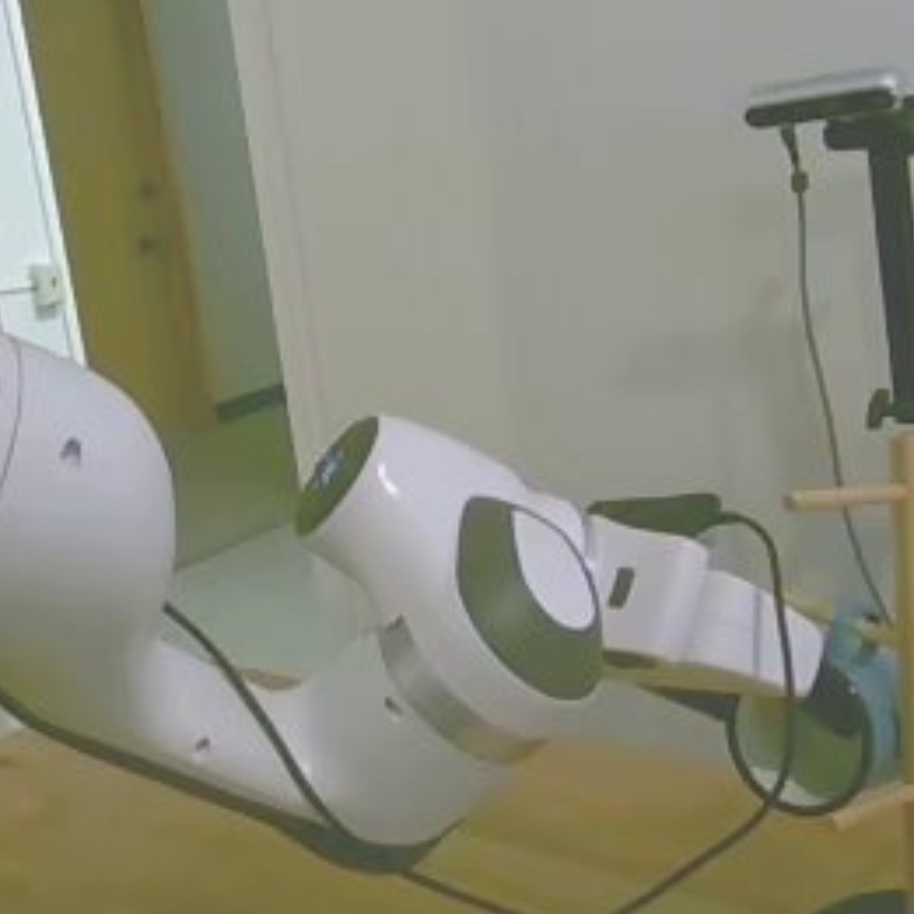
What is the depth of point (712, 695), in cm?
83.9
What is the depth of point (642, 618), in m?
0.667
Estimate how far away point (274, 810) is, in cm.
69.4
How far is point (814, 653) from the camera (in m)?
0.685
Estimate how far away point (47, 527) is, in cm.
50.4
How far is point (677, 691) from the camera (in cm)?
82.4
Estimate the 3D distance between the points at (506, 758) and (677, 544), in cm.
14.4
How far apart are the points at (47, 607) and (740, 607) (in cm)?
34.0
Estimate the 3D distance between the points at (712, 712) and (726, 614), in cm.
18.8
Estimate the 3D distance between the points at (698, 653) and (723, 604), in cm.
2.7
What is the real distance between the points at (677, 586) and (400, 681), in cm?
15.3
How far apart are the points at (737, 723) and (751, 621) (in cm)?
19.9
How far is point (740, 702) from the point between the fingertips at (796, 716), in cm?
4.1
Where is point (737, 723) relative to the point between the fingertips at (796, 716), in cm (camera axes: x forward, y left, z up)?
3.0, 2.8, -0.9
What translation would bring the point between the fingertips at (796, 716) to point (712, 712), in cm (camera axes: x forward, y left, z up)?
1.9, 4.6, -0.1
